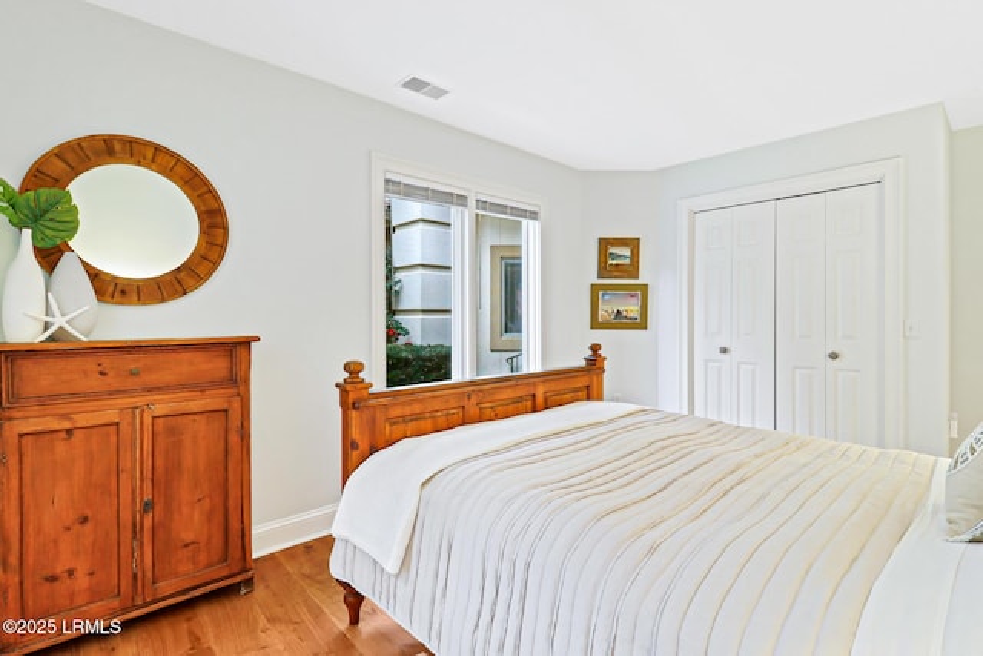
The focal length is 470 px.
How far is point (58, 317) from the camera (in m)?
1.782
